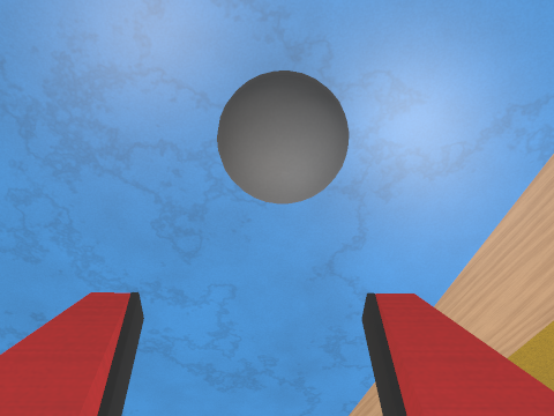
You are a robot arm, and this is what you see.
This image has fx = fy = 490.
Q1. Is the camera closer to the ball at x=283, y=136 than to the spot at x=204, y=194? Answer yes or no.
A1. Yes.

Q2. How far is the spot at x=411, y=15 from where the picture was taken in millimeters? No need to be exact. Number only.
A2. 149

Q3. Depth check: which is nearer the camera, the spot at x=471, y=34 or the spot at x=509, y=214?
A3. spot at x=471, y=34

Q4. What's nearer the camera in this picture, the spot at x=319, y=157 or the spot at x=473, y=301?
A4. spot at x=319, y=157

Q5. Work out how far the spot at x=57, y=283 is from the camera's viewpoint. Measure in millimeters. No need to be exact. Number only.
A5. 214

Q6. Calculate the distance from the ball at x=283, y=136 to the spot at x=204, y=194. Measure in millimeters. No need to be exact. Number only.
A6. 65

